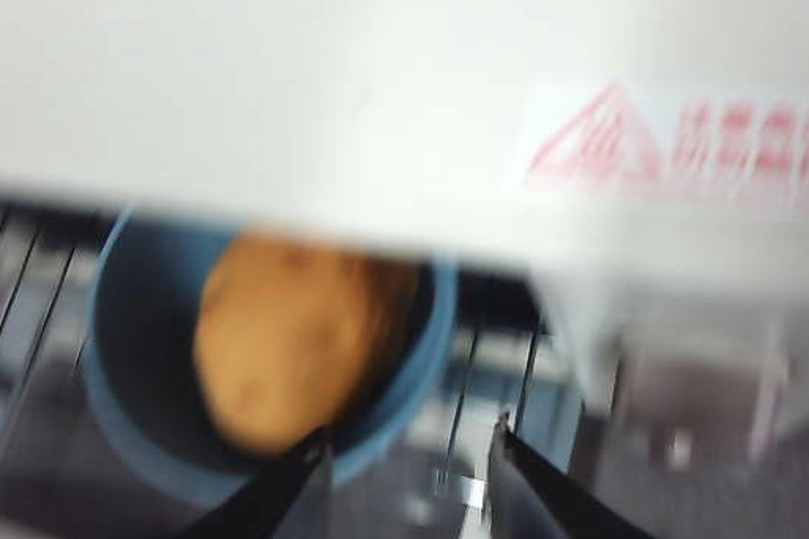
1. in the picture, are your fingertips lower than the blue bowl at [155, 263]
yes
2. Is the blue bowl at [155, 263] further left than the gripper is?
yes
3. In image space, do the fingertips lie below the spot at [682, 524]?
no
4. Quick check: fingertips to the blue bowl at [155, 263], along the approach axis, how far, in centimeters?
12.7
